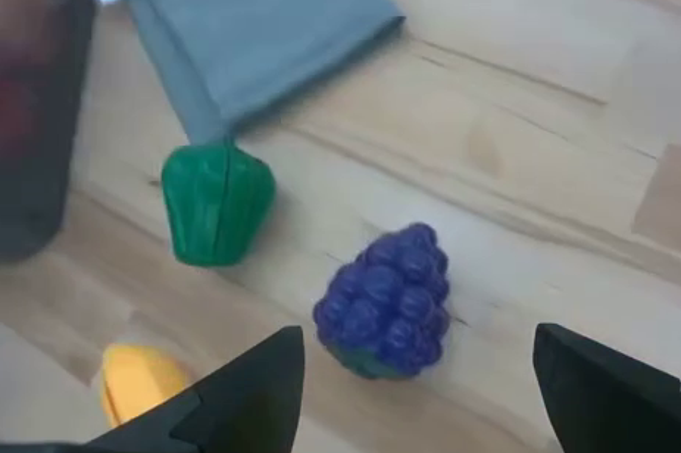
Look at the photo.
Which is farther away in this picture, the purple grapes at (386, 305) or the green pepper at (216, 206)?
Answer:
green pepper
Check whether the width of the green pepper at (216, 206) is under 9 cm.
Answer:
yes
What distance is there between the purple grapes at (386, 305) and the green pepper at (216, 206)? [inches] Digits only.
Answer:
3.3
